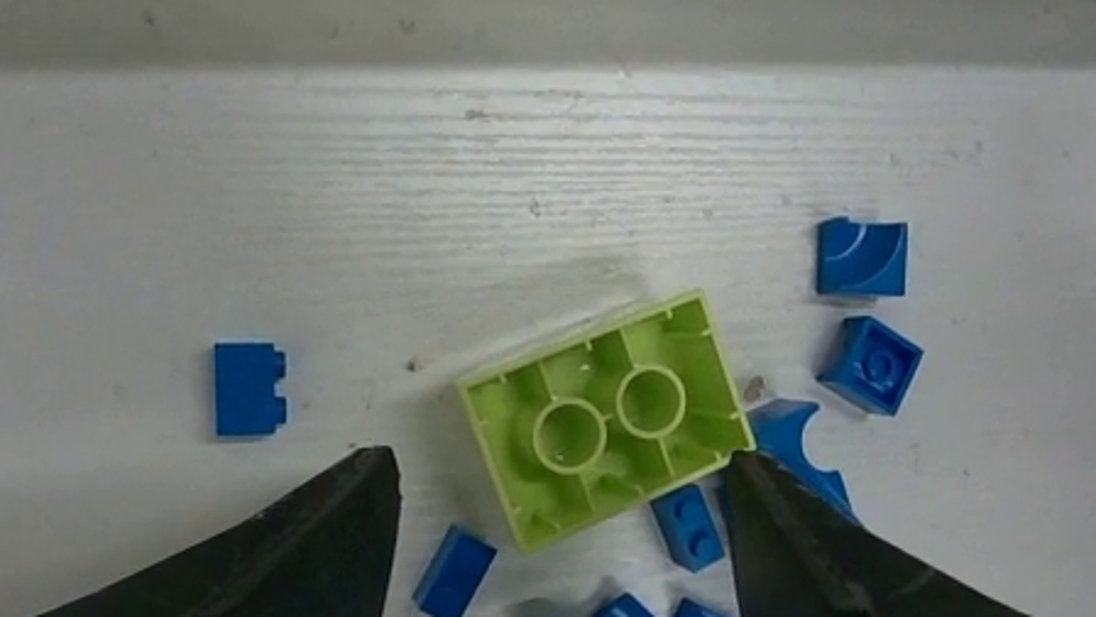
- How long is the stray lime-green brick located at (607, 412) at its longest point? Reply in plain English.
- The actual length of the stray lime-green brick located at (607, 412) is close to 4.6 cm.
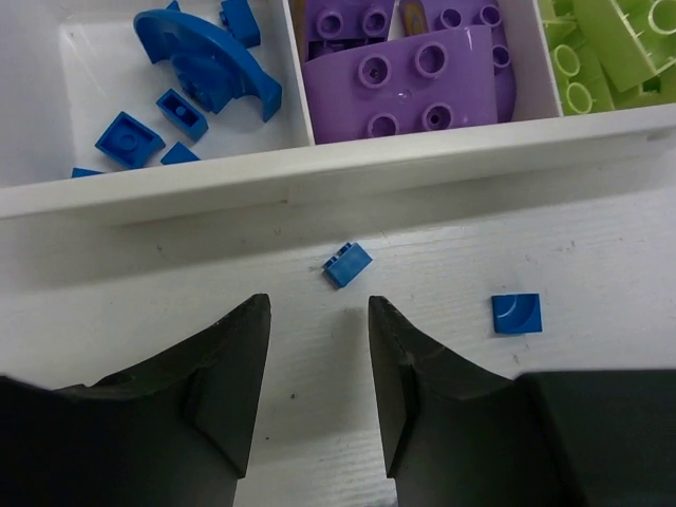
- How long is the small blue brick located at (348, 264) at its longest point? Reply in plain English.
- The actual length of the small blue brick located at (348, 264) is close to 1.8 cm.
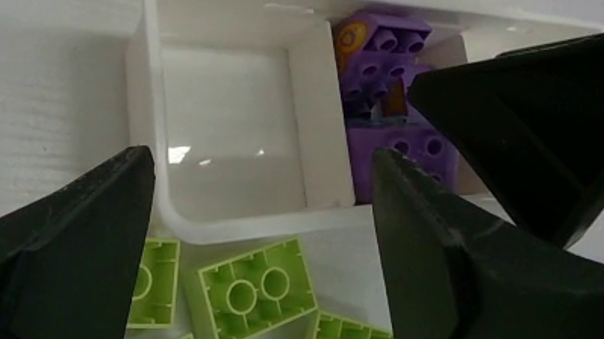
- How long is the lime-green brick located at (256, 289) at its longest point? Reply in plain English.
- The actual length of the lime-green brick located at (256, 289) is close to 4.9 cm.
